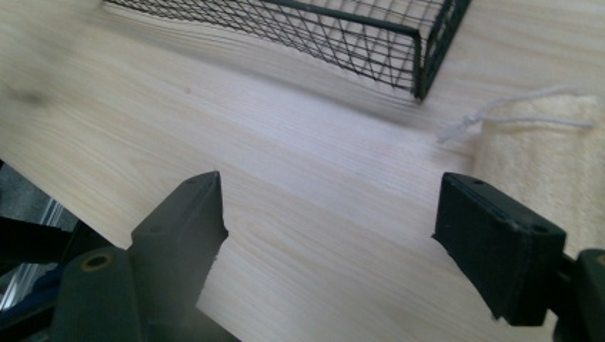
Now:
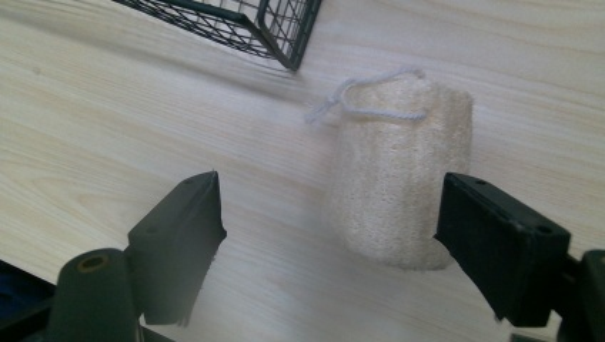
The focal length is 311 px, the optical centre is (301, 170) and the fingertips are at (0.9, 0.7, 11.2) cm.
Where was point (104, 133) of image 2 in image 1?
[233, 144]
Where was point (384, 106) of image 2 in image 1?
[544, 116]
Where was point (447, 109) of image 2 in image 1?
out of view
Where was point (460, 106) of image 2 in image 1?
out of view
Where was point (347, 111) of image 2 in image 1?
[499, 122]
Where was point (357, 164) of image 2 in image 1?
[511, 171]
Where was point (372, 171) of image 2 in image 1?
[532, 176]
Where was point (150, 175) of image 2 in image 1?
[268, 185]
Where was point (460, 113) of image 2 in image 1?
out of view
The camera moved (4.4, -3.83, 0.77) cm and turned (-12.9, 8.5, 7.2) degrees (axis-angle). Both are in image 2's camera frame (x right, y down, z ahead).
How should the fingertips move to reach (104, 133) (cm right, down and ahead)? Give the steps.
In image 1: (233, 144)
Lens distortion: small
With the camera's turn undone = (233, 144) rotated by (12.9, -8.5, -7.2) degrees = (171, 81)
Parallax in x = 171 - 104 = 67 px
Pixels from centre = 171 - 301 = -130 px
Depth = (focal length * move right - pixels from centre * move ahead) / parallax = (311 * 4.4 - (-130) * 0.77) / 67 = (1368.4 - (-100.1)) / 67 = 1468.5 / 67 = 21.9 cm
Right of the camera: about -14.0 cm
Down from the camera: about -2.7 cm
Offset = (right, down, depth) - fingertips = (-14.0, -2.7, 21.9) - (0.9, 0.7, 11.2) = (-14.9, -3.4, 10.7) cm
Between the fingers? no
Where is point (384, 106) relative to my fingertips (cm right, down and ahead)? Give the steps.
In image 1: (544, 116)
Lens distortion: small
With the camera's turn undone = (544, 116) rotated by (12.9, -8.5, -7.2) degrees = (479, 22)
Parallax in x = 479 - 384 = 95 px
Pixels from centre = 479 - 301 = 178 px
Depth = (focal length * move right - pixels from centre * move ahead) / parallax = (311 * 4.4 - 178 * 0.77) / 95 = (1368.4 - 137.06) / 95 = 1231.34 / 95 = 13.0 cm
Right of the camera = (x - centre x) * depth / focal length = (384 - 301) * 13.0 / 311 = 3.5 cm
Down from the camera = (y - centre y) * depth / focal length = (106 - 170) * 13.0 / 311 = -2.7 cm
Offset = (right, down, depth) - fingertips = (3.5, -2.7, 13.0) - (0.9, 0.7, 11.2) = (2.6, -3.4, 1.8) cm
Between the fingers? no
